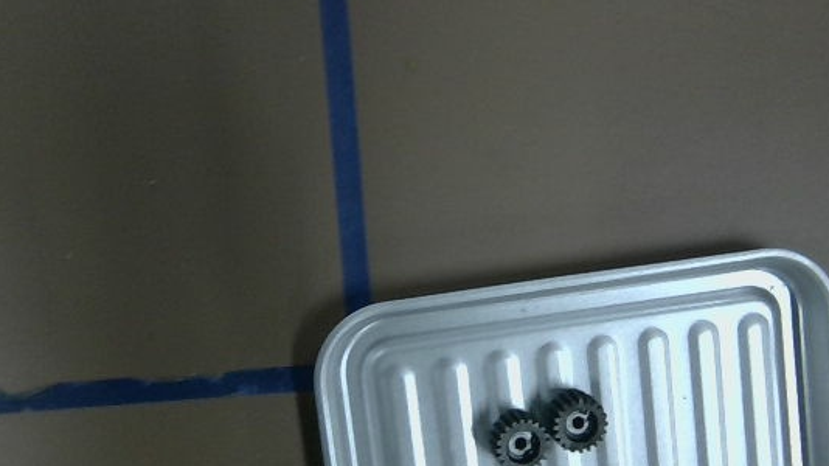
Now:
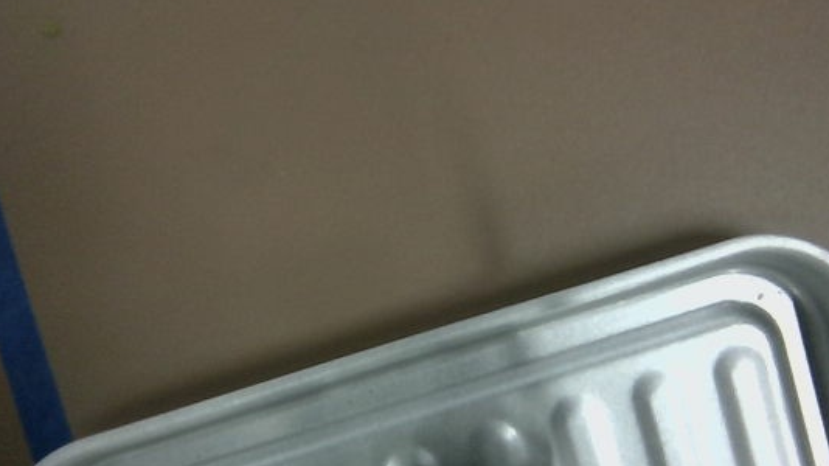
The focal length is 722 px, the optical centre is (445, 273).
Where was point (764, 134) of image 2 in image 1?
[790, 192]
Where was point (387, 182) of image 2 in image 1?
[566, 183]
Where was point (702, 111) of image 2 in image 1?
[757, 172]
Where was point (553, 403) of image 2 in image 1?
[641, 330]
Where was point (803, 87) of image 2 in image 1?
[818, 168]
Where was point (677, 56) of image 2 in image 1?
[748, 137]
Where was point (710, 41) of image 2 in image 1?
[768, 131]
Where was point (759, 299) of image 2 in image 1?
[771, 288]
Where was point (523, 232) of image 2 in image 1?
[640, 226]
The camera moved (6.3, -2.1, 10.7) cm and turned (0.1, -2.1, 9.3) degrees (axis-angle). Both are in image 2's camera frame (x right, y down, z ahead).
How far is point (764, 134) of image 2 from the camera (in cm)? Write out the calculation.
Same point in image 1: (790, 192)
Lens distortion: small
Corrected for the turn = (790, 192) rotated by (-0.1, 2.1, -9.3) degrees = (805, 134)
Parallax in x = 805 - 764 = 41 px
Pixels from centre = 805 - 445 = 360 px
Depth = (focal length * move right - pixels from centre * move ahead) / parallax = (722 * 6.3 - 360 * 10.7) / 41 = (4548.6 - 3852) / 41 = 696.6 / 41 = 17.0 cm
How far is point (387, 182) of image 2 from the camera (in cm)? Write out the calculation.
Same point in image 1: (566, 183)
Lens distortion: small
Corrected for the turn = (566, 183) rotated by (-0.1, 2.1, -9.3) degrees = (577, 163)
Parallax in x = 577 - 387 = 190 px
Pixels from centre = 577 - 445 = 132 px
Depth = (focal length * move right - pixels from centre * move ahead) / parallax = (722 * 6.3 - 132 * 10.7) / 190 = (4548.6 - 1412.4) / 190 = 3136.2 / 190 = 16.5 cm
